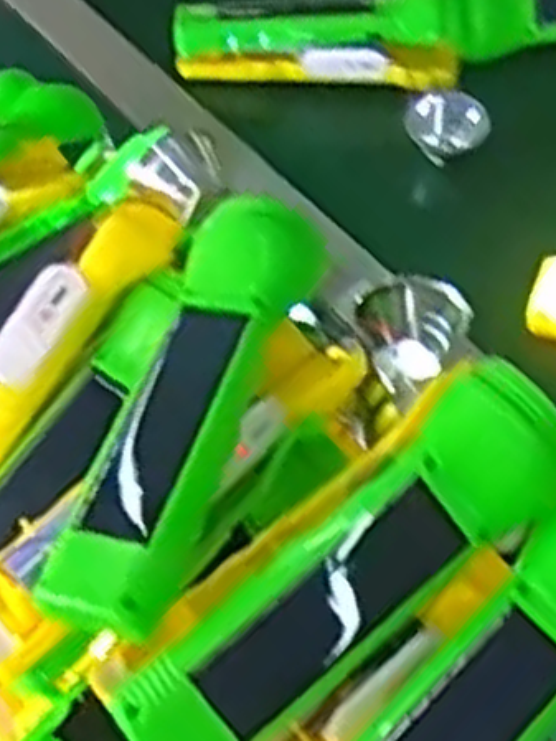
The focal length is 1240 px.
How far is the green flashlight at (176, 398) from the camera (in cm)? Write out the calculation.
Edges: (286, 204), (92, 629)
True size ≈ 15.9 cm
Apparent size = √((286 − 92)² + (629 − 204)²) = 467 px
Depth = focal length × true size ÷ apparent size = 1240 × 15.9 ÷ 467 = 42.2 cm
